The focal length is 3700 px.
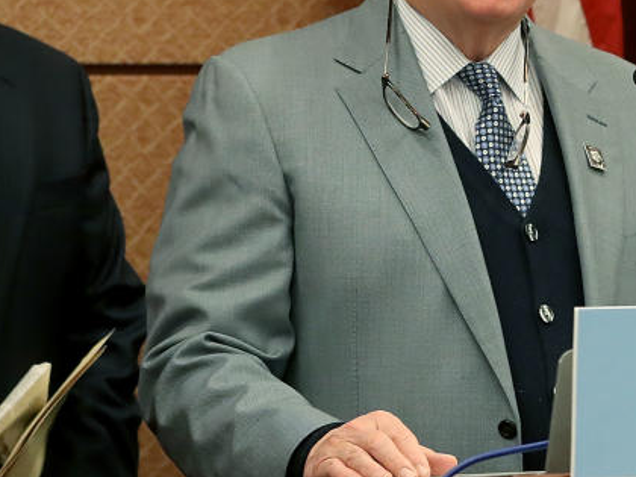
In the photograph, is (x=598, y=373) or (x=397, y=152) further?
(x=397, y=152)

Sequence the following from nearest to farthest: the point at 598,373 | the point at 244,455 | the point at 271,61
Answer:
the point at 598,373, the point at 244,455, the point at 271,61

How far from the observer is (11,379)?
5349 mm

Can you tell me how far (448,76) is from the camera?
4.63 meters

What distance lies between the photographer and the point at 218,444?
3.97m

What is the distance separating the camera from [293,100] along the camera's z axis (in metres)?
4.48

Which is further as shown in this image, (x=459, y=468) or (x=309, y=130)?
(x=309, y=130)

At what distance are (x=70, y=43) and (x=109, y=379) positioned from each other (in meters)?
2.37

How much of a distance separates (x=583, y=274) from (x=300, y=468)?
86 cm

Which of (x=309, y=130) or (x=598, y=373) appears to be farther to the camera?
(x=309, y=130)

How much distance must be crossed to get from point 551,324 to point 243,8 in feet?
12.6

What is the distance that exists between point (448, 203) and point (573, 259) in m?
0.24

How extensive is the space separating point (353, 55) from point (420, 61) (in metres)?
0.09

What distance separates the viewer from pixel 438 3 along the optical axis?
15.2ft

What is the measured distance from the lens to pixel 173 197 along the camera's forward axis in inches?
179

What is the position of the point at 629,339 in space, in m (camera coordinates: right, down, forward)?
(0.24, 0.08, 2.84)

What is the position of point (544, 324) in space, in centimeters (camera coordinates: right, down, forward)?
(27, 10, 443)

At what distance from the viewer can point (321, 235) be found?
4.35 m

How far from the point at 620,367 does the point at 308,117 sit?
1.65 meters

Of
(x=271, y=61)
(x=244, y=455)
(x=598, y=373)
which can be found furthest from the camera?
(x=271, y=61)

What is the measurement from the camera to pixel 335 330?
4343 mm

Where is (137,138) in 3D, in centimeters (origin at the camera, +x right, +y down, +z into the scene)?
(-39, -22, 809)

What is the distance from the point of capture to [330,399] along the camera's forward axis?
4.35 m
